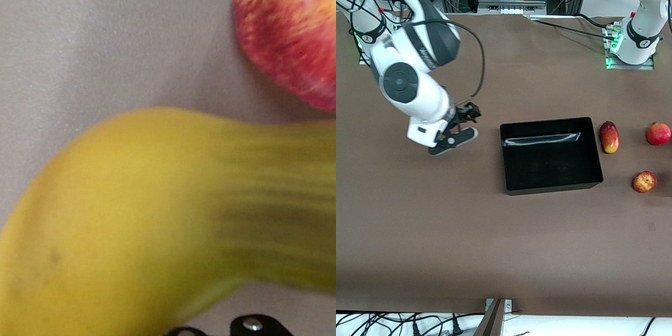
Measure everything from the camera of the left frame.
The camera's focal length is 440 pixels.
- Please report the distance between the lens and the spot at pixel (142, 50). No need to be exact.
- 18 cm
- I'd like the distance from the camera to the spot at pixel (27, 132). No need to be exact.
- 18 cm
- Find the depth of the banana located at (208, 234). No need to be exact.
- 16 cm
